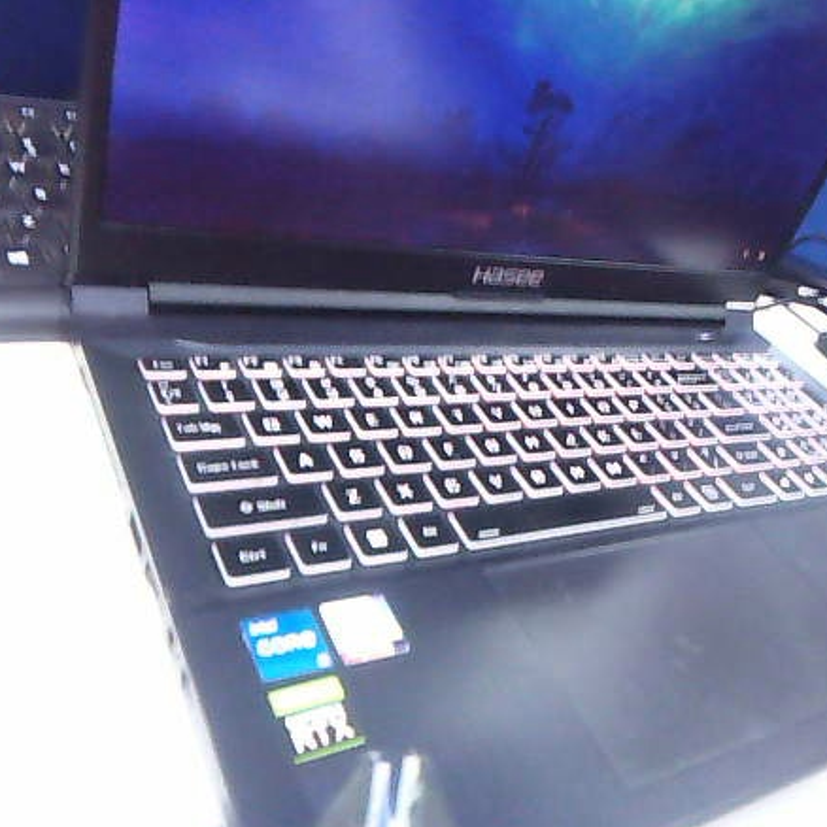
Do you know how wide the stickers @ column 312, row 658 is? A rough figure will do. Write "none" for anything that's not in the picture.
Around 19 mm.
